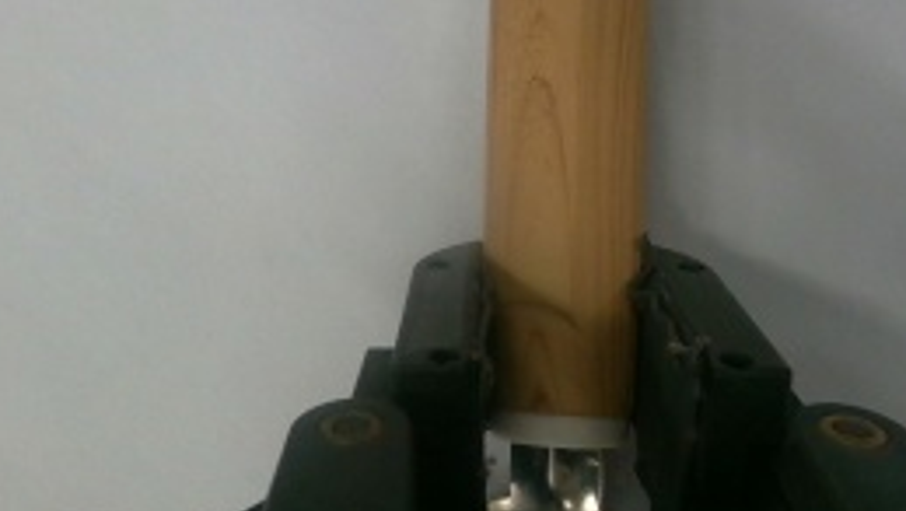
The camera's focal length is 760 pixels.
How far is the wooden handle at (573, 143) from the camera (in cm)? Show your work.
Actual size: about 1.8 cm
Endpoints: (489, 142), (640, 145)
Apparent size = sqrt((640 - 489)^2 + (145 - 142)^2) = 151 px
Distance = focal length * actual size / apparent size = 760 * 1.8 / 151 = 9.1 cm
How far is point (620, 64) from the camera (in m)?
0.089
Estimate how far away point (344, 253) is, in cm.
12.4
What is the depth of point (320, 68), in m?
0.125
